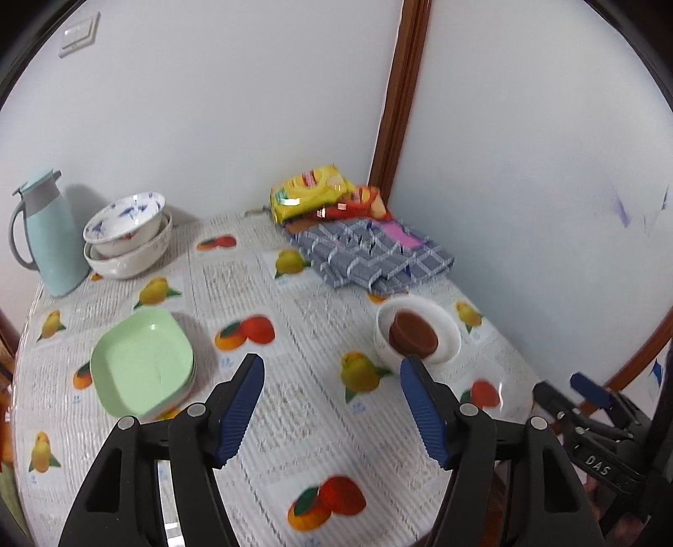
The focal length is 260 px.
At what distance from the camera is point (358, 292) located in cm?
42.6

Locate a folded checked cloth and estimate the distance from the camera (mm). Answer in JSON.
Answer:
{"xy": [374, 257], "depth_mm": 467}

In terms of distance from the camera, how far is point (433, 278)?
48.2cm

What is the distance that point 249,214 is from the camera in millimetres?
579

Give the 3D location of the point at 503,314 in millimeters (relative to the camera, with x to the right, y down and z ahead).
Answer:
(415, 52, 527)

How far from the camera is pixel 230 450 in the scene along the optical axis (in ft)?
0.22

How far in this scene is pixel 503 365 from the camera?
0.35 metres

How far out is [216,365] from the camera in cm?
29.5

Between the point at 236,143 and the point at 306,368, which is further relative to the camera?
the point at 236,143

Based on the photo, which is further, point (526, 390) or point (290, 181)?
point (290, 181)

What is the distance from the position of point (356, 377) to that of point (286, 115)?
1.856 ft

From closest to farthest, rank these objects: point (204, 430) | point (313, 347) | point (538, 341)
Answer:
point (204, 430) < point (313, 347) < point (538, 341)

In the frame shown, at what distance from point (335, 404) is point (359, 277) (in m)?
0.18

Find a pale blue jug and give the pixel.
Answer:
(46, 240)

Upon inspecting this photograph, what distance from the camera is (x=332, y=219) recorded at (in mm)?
575

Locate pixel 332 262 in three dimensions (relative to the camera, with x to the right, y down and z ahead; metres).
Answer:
(0.001, -0.049, 0.412)

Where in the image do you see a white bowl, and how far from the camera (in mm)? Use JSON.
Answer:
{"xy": [446, 333], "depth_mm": 339}

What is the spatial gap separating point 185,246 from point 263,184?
0.25 m

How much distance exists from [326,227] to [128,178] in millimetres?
450

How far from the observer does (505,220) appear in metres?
0.46
